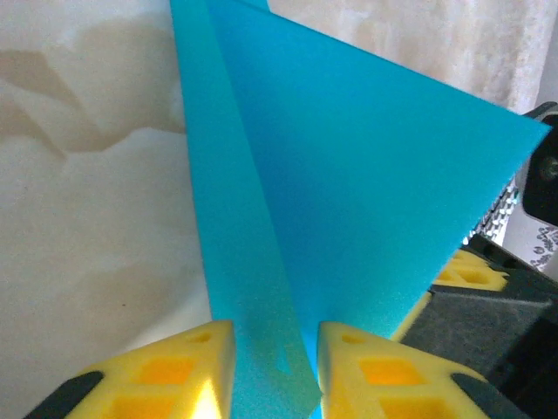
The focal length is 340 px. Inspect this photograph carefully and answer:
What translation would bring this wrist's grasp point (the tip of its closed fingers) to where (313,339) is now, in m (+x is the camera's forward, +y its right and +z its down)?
(0.013, 0.012, 0.005)

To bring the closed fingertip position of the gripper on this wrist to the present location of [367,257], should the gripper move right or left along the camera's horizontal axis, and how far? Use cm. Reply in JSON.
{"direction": "right", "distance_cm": 2.7}

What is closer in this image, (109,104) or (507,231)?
(109,104)

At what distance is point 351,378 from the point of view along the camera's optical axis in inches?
2.47

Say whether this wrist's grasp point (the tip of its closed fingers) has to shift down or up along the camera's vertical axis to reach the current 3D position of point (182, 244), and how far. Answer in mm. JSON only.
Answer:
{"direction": "up", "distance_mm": 25}

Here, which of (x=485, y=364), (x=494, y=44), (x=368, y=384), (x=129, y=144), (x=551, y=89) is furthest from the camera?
(x=551, y=89)

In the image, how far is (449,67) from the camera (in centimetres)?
21.7

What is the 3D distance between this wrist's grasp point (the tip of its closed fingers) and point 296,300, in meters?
0.014

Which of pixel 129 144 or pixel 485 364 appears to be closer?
pixel 129 144

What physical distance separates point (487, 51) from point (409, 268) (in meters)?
0.257

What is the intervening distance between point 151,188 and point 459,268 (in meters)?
0.106

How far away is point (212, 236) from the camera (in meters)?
0.100

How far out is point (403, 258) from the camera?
0.326 ft

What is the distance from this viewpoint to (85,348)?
85 millimetres

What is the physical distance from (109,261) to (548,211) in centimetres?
16.5

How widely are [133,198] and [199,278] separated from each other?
0.112ft

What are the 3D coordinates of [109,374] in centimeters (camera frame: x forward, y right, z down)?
(6.4, -3.1, 3.0)

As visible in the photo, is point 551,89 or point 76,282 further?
point 551,89

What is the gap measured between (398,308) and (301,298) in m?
0.028

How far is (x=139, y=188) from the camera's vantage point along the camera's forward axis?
86 millimetres

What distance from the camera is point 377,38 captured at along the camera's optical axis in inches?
5.84

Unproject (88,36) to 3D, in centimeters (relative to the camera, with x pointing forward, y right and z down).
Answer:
(7.0, -3.8, -3.6)

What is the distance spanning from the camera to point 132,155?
0.083 m

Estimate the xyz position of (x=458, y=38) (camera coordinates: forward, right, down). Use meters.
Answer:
(0.218, 0.119, -0.111)

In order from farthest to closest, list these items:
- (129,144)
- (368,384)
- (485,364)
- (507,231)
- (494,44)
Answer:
(507,231) → (494,44) → (485,364) → (129,144) → (368,384)

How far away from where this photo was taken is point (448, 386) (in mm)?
60

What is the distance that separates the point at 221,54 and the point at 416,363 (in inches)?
3.10
